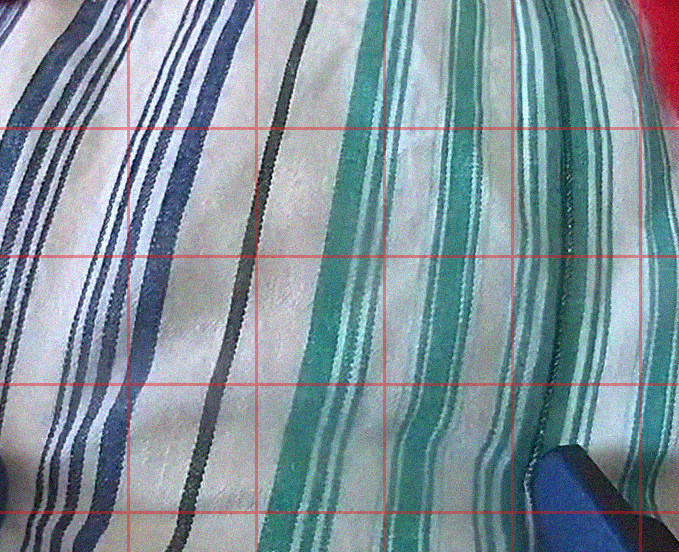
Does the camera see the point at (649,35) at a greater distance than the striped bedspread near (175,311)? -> yes
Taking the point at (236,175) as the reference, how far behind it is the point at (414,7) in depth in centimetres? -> 2.4 cm
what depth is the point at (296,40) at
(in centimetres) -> 13.3 cm
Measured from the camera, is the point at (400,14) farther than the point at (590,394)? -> yes
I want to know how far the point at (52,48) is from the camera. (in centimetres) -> 12.8 cm
